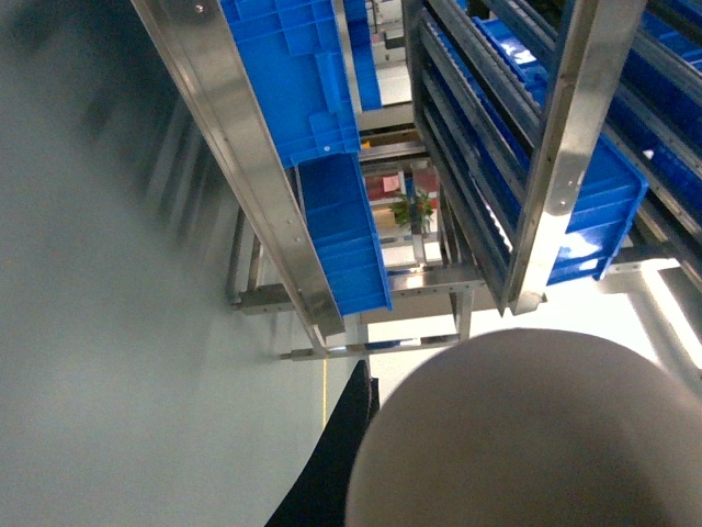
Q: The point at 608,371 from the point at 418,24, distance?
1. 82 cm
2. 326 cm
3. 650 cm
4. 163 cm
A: 4
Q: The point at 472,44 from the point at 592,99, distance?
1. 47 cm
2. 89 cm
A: 1
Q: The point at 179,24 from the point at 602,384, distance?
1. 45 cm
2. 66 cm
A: 2
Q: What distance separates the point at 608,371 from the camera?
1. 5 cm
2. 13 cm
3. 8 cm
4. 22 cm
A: 3
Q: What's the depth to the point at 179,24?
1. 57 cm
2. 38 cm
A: 1
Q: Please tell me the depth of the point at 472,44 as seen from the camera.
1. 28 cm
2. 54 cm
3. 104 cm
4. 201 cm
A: 3
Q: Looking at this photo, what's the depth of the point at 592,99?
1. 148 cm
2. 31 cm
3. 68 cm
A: 3
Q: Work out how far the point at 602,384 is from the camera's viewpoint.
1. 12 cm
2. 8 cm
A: 2
